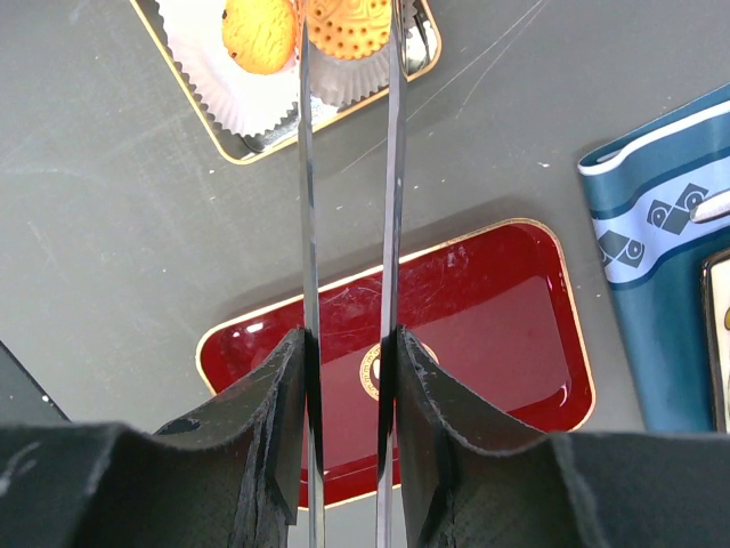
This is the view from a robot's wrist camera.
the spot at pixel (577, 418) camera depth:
12.3 in
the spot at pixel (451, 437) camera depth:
2.5 in
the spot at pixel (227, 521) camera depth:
2.2 in
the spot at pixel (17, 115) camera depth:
9.9 in
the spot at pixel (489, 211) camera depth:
10.9 in
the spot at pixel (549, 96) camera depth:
9.9 in
